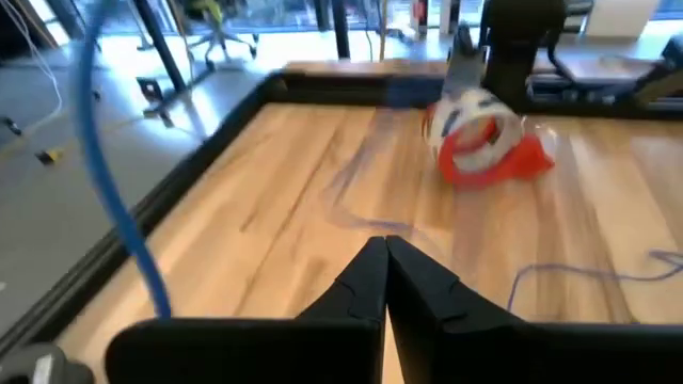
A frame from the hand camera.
Is the spot at pixel <43, 282> nearer the camera than the spot at pixel <580, 36>, or is it the reverse? Answer: The spot at pixel <43, 282>
I'd like the distance from the camera to the spot at pixel <605, 280>. Measure in millimetres. No need to be exact. Answer: About 273 millimeters
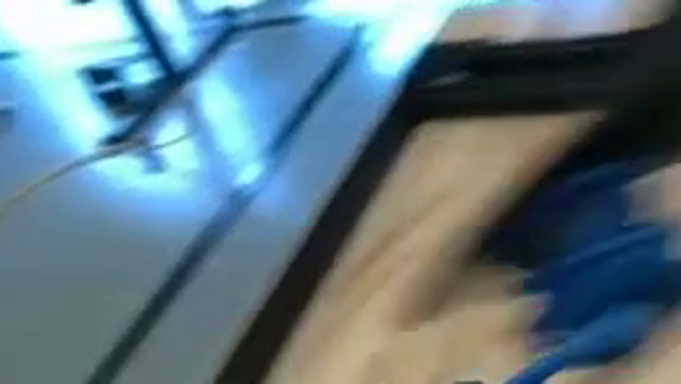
Is the spot at pixel <69, 264> nearer the camera than the spot at pixel <109, 174>, or is it the reverse? Answer: The spot at pixel <69, 264>
I'd like the distance from the camera to the spot at pixel <59, 177>. Measure in millimetres. No need to be exact. Answer: About 2804 millimeters
